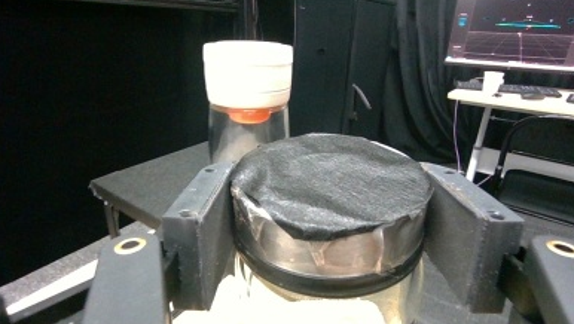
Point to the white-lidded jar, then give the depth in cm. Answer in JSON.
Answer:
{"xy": [247, 95], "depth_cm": 19.5}

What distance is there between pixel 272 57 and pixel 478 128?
6.823 feet

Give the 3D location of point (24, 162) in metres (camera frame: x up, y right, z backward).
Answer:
(-0.003, -0.809, -1.015)

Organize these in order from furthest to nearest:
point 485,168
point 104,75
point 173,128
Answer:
point 485,168
point 173,128
point 104,75

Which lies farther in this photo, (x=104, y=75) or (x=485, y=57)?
(x=485, y=57)

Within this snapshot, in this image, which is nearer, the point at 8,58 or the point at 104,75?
the point at 8,58

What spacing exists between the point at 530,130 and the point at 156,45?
1.380 metres

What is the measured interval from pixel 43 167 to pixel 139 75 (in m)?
0.454

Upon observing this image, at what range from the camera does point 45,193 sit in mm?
1088

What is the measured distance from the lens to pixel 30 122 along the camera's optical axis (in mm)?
999

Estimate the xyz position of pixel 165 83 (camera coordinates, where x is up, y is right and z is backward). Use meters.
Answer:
(0.325, -0.504, -1.359)

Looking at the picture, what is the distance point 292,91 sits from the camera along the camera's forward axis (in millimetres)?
1797

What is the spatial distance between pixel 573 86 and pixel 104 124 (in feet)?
6.950

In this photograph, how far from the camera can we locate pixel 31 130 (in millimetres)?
1008

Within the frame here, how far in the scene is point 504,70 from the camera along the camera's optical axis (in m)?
1.595

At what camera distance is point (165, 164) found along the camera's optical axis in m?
0.367

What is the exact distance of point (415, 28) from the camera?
2004 mm

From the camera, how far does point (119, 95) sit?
47.37 inches

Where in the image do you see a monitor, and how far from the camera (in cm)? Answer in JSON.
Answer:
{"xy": [527, 28], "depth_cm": 149.8}
